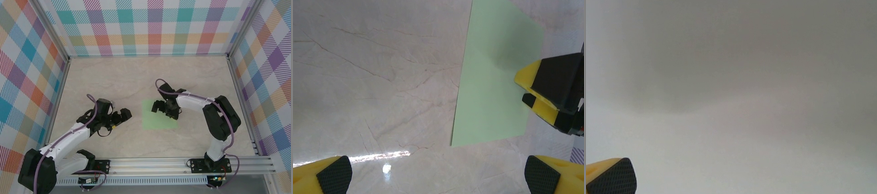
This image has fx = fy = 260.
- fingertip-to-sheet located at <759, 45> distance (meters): 0.044
